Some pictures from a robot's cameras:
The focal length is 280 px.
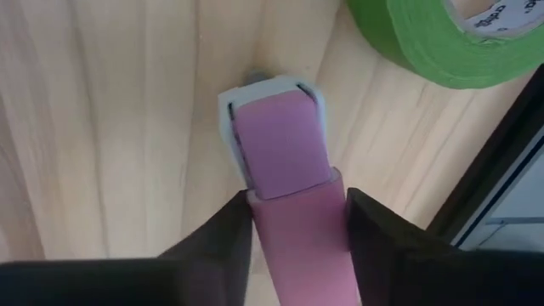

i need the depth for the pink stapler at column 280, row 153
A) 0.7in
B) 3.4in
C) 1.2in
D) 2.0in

B)

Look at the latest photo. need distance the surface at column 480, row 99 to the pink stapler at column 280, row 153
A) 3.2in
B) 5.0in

B)

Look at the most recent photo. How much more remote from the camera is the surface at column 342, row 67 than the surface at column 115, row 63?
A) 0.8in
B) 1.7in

A)

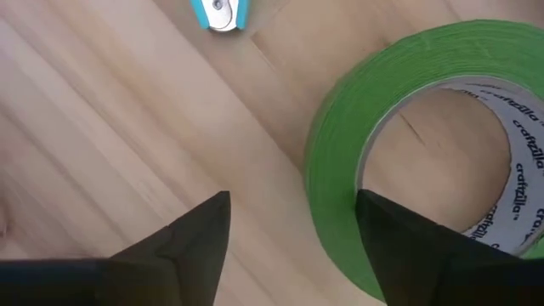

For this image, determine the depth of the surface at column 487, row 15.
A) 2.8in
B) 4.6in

B)

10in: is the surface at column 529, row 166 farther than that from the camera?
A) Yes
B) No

B)

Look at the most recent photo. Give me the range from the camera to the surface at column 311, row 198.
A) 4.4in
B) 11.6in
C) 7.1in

A)

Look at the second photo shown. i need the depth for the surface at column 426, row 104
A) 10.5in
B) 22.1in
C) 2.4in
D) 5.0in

D)

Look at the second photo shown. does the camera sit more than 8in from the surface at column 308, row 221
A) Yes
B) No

B)

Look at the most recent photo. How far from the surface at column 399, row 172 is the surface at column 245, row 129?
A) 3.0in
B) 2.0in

A)

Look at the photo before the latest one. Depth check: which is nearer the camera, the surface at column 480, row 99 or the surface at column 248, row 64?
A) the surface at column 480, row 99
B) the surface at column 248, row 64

B)

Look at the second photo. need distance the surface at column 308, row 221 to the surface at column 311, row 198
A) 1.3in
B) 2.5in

A)

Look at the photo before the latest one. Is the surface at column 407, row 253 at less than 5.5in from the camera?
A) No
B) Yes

B)

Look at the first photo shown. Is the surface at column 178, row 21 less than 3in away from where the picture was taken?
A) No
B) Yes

A)

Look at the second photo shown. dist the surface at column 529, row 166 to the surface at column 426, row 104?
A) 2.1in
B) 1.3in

A)

